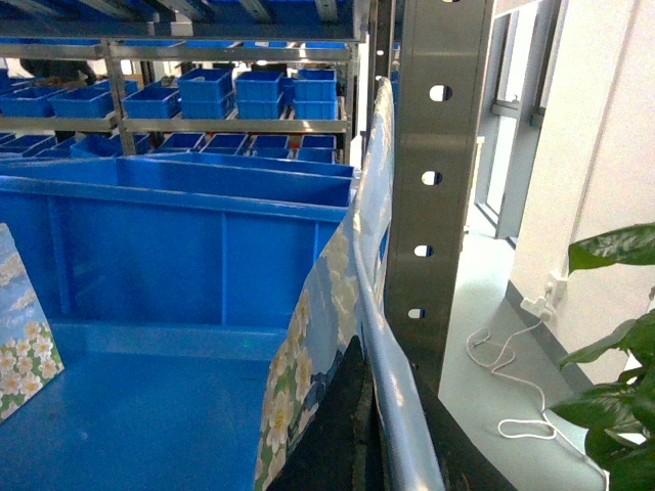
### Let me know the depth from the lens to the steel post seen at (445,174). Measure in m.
around 0.254 m

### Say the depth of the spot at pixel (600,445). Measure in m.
around 1.049 m

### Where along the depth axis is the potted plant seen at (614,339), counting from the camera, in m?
around 0.950 m

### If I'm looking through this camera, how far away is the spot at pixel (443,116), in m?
around 0.246 m

